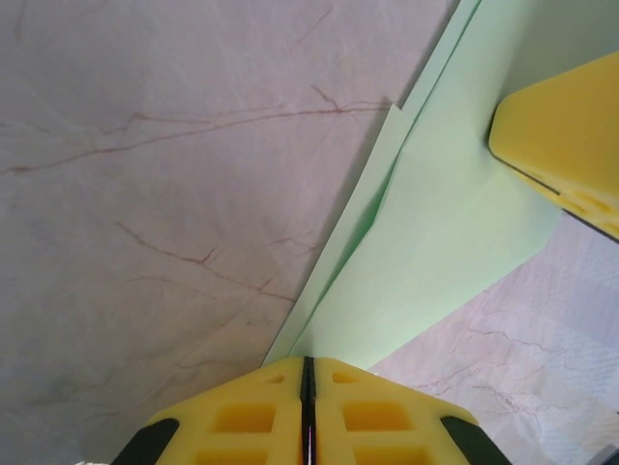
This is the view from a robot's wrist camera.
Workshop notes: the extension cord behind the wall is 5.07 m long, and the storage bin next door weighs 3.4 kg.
Point column 272, row 57 is less than 14 cm from camera, true? (Y/N) Y
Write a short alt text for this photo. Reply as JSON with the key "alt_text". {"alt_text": "Yellow gripper fingers over a folded pale green sheet on a pinkish marble-patterned surface"}
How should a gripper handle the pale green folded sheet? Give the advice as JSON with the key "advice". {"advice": "Pinch it gently by an edge and lift slowly, so that it doesn't crease, tear or unfold."}
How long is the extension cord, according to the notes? 5.07 m
I want the one farther from the camera, point column 308, row 228 or point column 390, row 325. point column 390, row 325
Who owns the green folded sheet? The photo doesn't show who owns it, so I can't tell.
Less than 20 cm from the camera: is that where the paper located at column 427, row 263 is? (Y/N) Y
Please report the distance between the lens and point column 556, row 110. I need it in centimeters. 8.6
